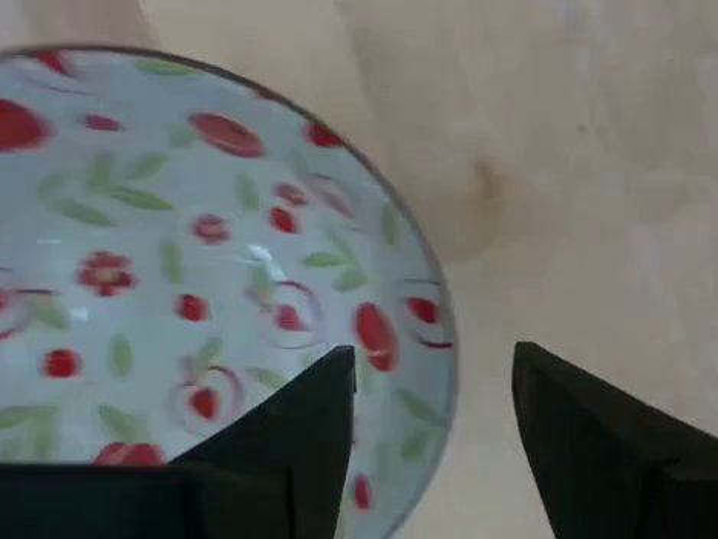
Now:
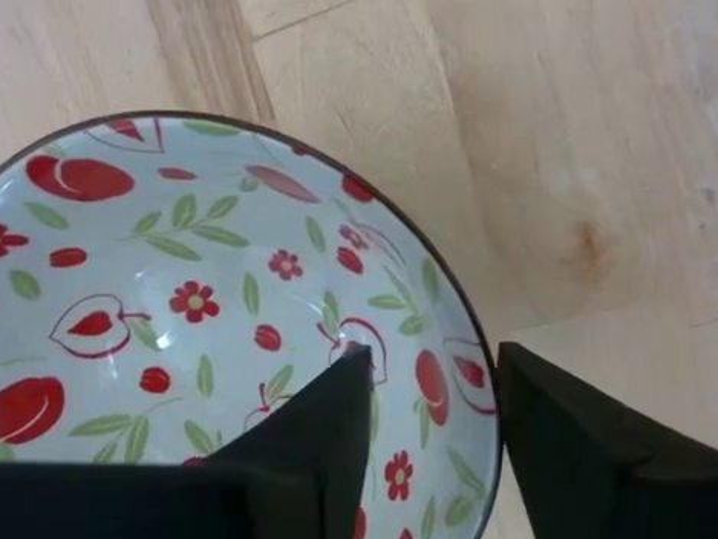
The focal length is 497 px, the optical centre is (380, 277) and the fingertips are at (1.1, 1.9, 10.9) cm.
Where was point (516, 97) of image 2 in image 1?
[411, 40]
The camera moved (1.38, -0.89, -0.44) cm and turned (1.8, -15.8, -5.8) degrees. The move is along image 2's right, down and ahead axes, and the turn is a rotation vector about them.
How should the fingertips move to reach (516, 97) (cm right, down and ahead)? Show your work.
In image 1: (411, 40)
Lens distortion: small
With the camera's turn undone = (411, 40) rotated by (-1.8, 15.8, 5.8) degrees = (578, 56)
Parallax in x = 578 − 516 = 62 px
Pixels from centre = 578 − 380 = 198 px
Depth = (focal length × move right − pixels from centre × move ahead) ÷ parallax = (497 × 1.38 − 198 × (-0.44)) ÷ 62 = (685.86 − (-87.12)) ÷ 62 = 772.98 ÷ 62 = 12.5 cm
Right of the camera = (x − centre x) × depth ÷ focal length = (516 − 380) × 12.5 ÷ 497 = 3.4 cm
Down from the camera = (y − centre y) × depth ÷ focal length = (97 − 277) × 12.5 ÷ 497 = -4.5 cm
Offset = (right, down, depth) − fingertips = (3.4, -4.5, 12.5) − (1.1, 1.9, 10.9) = (2.3, -6.4, 1.6) cm
Between the fingers? no
